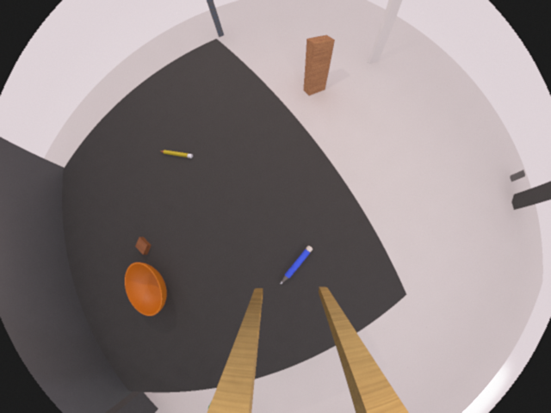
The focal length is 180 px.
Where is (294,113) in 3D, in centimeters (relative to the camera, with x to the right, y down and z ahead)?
(15.1, -72.8, 130.7)

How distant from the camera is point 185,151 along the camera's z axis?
1.321 ft

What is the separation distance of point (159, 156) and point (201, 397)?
1.944 metres

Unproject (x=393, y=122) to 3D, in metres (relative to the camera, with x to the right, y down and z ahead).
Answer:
(1.010, -0.721, 1.247)

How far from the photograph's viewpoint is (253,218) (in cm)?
36.1

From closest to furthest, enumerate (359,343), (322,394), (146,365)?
(359,343)
(146,365)
(322,394)

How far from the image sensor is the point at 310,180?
1.206 feet

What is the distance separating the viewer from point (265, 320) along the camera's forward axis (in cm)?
32.1

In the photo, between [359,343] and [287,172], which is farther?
[287,172]

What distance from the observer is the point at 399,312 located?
973mm

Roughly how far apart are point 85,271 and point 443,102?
3157 millimetres

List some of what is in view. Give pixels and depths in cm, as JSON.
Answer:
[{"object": "marker", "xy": [297, 263], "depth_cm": 32.8}, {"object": "pen", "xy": [177, 154], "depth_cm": 39.4}, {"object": "block", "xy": [143, 245], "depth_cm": 35.0}, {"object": "bowl", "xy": [145, 288], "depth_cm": 34.0}]

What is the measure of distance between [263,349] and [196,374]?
21.1 centimetres

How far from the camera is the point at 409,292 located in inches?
39.15

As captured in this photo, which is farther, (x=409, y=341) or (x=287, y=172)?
(x=409, y=341)

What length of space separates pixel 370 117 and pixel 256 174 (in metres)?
1.386

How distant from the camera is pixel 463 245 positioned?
100.0 centimetres

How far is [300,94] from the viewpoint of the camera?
1.343 meters
